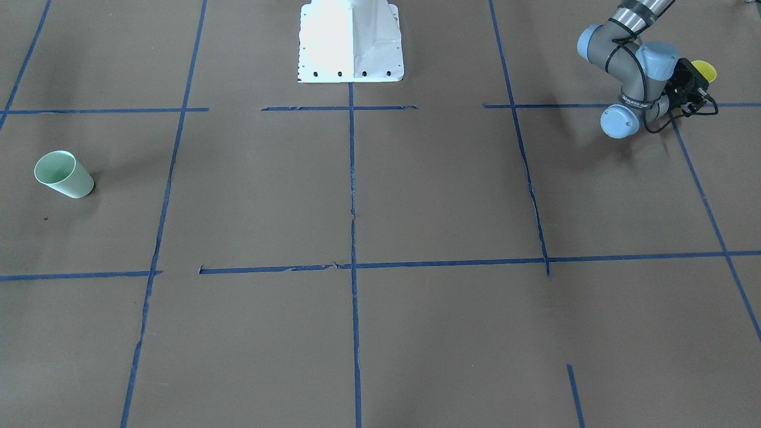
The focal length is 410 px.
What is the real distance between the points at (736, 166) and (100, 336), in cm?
142.0
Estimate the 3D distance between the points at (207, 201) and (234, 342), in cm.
30.6
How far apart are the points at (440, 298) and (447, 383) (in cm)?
15.5
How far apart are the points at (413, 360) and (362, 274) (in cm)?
19.1
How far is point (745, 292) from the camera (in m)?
0.849
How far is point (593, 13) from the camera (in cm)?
118.1
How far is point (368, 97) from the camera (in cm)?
101.3
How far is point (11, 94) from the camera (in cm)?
96.5
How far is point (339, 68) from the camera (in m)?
1.029
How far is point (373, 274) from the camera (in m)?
0.829
